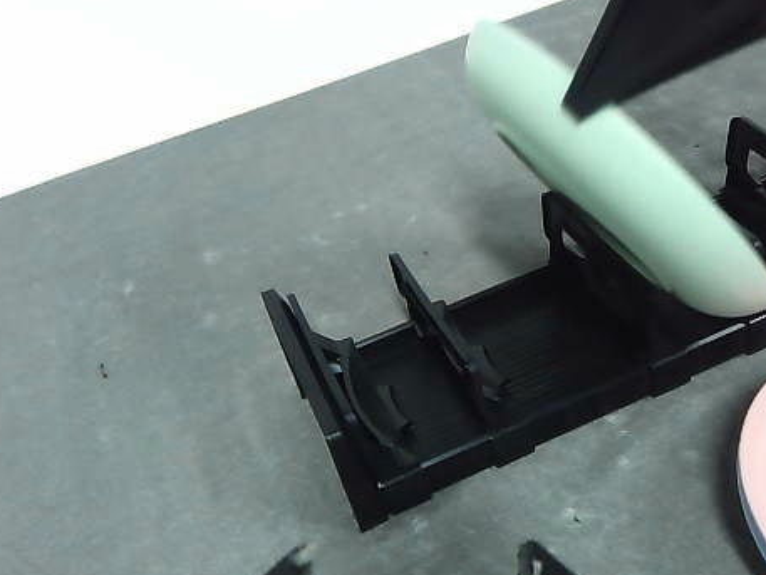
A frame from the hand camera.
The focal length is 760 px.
How far must the arm move sideways so the gripper is aligned with the rack at x=424, y=403? Answer: 0.4cm to the right.
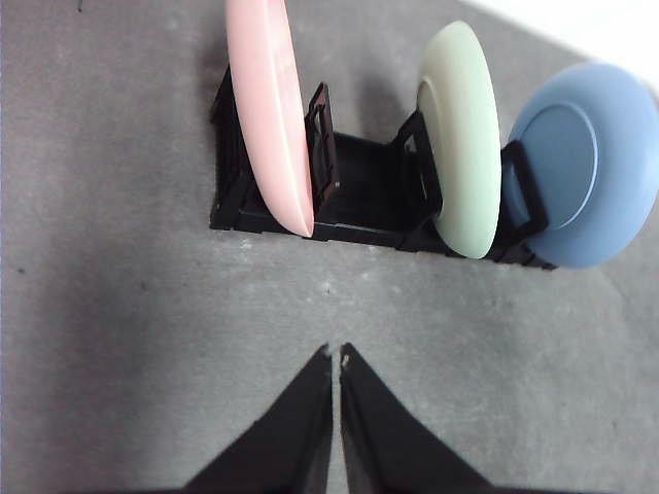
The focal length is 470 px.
How far must the arm move sideways so the gripper is aligned with the pink plate at x=262, y=57? Answer: 4.0cm to the left.
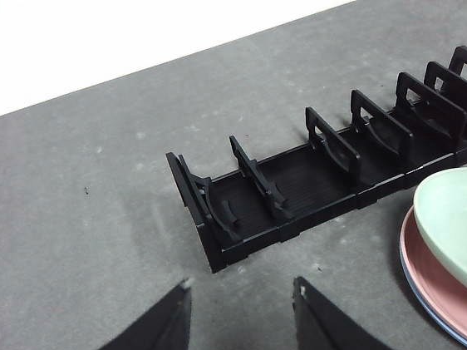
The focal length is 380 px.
How far must the arm move sideways so the gripper is aligned with the rack at x=247, y=209? Answer: 0.4cm to the right.
